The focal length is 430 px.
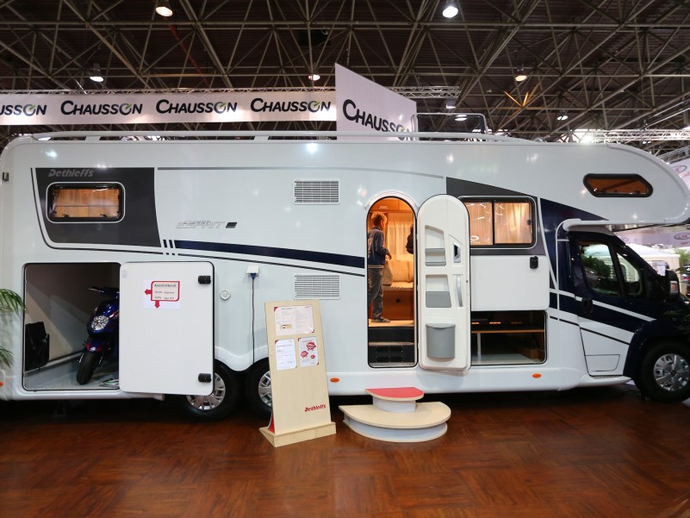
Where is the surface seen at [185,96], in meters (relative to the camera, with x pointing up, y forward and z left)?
(2.94, 7.81, 2.87)

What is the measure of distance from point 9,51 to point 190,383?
30.8ft

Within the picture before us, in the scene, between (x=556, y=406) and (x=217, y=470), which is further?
(x=556, y=406)

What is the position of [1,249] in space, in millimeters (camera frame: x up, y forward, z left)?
(88, 4008, 3178)

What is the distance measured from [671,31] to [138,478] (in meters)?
12.3

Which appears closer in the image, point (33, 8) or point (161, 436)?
point (161, 436)

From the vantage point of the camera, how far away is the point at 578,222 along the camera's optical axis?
4.30 m

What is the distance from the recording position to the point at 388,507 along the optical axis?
2886 mm

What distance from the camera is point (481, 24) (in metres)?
7.93

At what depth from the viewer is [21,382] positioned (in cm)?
401

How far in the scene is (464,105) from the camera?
43.9 feet

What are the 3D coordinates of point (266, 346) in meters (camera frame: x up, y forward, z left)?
(-0.82, 4.08, 0.74)

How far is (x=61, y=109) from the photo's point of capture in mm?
7613

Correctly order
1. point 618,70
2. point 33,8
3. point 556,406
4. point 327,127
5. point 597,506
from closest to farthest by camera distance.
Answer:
1. point 597,506
2. point 556,406
3. point 33,8
4. point 618,70
5. point 327,127

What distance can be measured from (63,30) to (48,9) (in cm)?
65

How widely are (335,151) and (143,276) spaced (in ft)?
7.02

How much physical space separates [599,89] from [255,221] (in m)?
11.9

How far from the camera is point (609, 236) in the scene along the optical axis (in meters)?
4.55

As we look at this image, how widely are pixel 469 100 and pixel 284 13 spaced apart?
6.59 m

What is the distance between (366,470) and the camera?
3.36 meters

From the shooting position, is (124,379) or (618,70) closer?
(124,379)

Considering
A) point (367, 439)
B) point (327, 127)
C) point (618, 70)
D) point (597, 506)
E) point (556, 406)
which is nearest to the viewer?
point (597, 506)

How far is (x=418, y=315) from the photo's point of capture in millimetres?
4154
